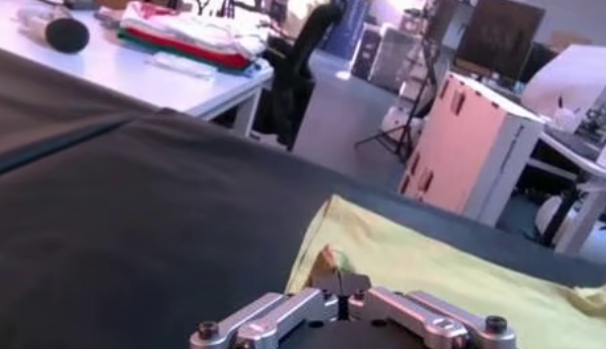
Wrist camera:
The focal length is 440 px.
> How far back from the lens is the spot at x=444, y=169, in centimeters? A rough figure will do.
147 cm.
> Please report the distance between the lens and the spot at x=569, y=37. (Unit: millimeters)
7047 mm.
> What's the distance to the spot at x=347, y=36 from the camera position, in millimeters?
7344 mm.
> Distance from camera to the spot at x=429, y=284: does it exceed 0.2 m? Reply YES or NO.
YES.
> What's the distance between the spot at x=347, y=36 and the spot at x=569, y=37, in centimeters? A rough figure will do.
372 cm.
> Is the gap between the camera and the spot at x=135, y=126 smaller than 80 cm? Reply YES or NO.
YES.
